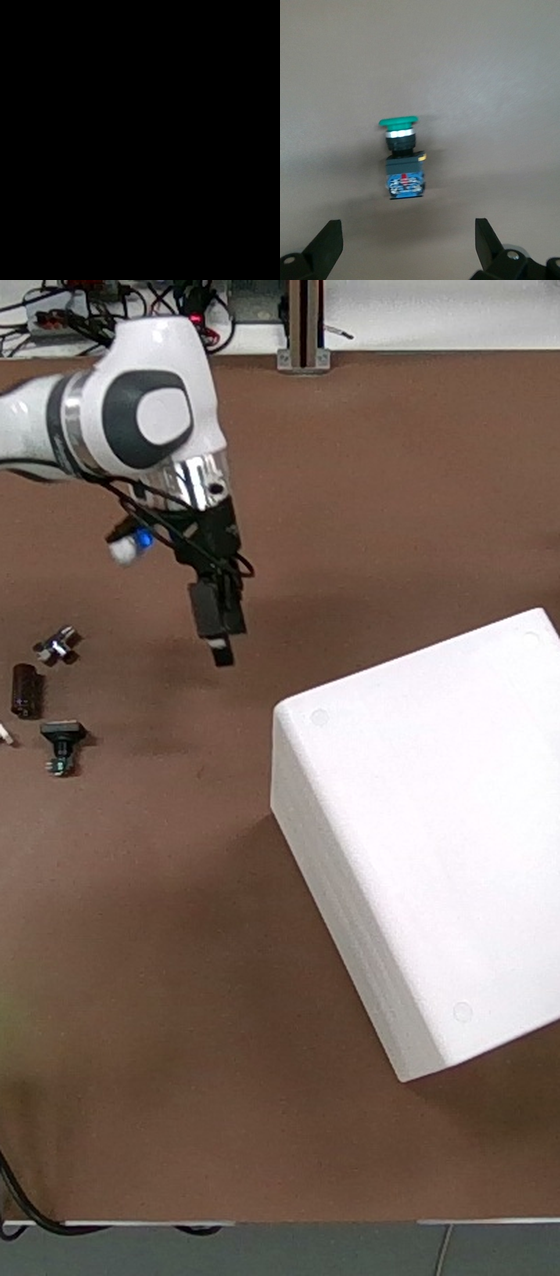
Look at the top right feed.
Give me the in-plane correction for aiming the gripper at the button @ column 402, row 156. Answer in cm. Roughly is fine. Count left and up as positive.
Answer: (+1, +4)
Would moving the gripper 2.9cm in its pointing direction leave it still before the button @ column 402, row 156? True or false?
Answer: true
